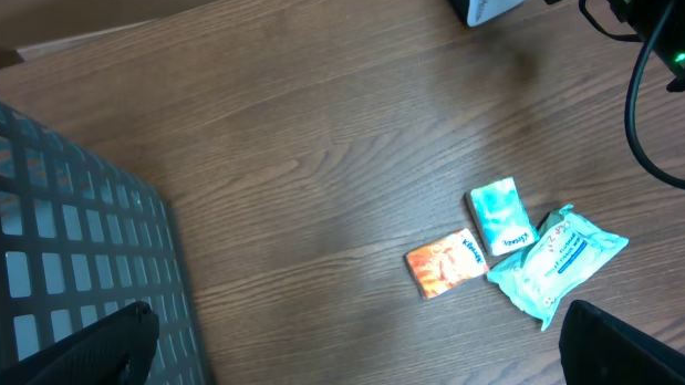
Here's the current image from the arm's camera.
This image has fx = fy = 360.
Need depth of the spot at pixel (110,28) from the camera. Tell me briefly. The depth of the spot at pixel (110,28) is 52.0 centimetres.
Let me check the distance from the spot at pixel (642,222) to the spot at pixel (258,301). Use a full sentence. Measured in 3D, the distance from the spot at pixel (642,222) to the spot at pixel (258,301) is 44.0 centimetres.
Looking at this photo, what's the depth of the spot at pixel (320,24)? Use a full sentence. In this image, the depth of the spot at pixel (320,24) is roughly 47.3 centimetres.
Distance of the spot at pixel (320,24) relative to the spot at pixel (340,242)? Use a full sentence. Between the spot at pixel (340,242) and the spot at pixel (320,24), the distance is 28.6 centimetres.
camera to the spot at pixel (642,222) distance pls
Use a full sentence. Relative to the camera, the spot at pixel (642,222) sits at a depth of 38.7 centimetres.
